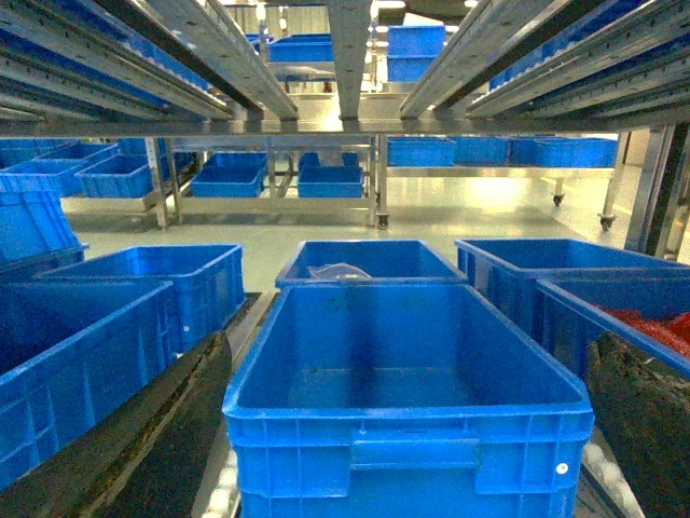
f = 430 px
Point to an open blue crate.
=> (410, 432)
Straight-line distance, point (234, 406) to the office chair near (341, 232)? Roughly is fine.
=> I can't spot any office chair.
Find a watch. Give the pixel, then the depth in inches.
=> I don't see the watch anywhere in the frame.
